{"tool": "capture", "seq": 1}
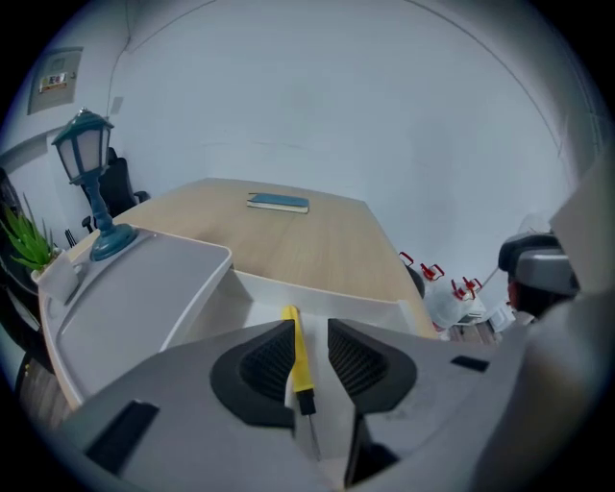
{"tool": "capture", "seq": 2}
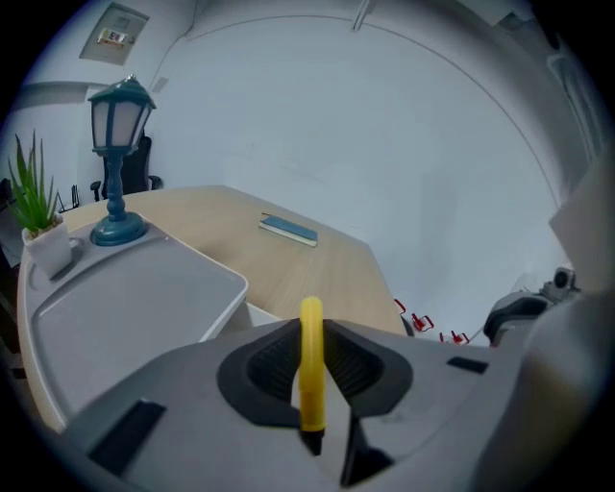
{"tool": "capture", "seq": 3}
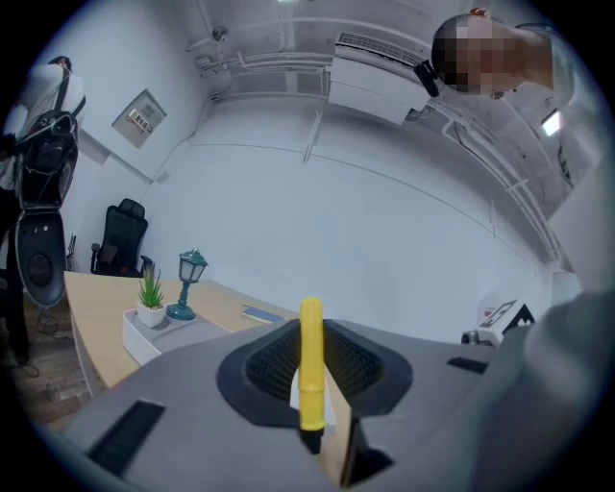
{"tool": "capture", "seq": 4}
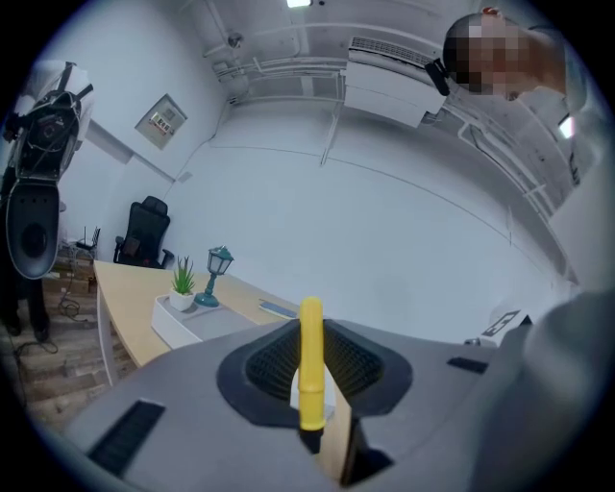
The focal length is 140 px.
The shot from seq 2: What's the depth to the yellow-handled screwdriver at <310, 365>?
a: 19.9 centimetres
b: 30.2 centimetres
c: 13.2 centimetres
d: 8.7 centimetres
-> d
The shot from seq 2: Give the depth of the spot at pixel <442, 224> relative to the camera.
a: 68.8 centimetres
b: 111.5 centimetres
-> a
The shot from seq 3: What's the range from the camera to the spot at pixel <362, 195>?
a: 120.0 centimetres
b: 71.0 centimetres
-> a
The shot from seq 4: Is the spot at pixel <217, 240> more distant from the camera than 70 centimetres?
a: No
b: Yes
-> b
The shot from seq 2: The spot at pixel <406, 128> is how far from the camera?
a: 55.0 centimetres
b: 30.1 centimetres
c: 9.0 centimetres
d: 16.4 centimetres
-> a
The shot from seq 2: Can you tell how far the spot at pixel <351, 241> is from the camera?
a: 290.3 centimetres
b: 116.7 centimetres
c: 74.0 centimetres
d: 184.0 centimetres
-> c
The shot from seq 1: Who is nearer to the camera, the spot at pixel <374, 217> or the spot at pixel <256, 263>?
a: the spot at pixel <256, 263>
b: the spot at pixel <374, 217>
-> a
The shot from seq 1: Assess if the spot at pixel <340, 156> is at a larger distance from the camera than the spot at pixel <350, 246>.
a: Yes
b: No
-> a
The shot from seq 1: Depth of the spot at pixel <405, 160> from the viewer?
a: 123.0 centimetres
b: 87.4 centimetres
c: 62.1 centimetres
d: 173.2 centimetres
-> c
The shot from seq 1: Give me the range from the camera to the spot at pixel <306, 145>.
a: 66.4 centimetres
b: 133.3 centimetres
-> a
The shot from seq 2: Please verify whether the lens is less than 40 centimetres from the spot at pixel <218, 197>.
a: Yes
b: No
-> b
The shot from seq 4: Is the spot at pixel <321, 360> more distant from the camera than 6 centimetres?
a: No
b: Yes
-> b
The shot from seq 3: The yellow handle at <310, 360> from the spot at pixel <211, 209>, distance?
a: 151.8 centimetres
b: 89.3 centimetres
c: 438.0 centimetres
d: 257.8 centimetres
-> a
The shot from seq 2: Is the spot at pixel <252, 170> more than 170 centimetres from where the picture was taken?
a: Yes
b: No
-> b
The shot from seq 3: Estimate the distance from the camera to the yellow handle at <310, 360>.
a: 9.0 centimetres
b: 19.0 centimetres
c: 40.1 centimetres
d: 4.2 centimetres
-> a
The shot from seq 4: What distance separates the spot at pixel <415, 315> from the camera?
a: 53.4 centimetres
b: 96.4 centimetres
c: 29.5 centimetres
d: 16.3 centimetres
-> b
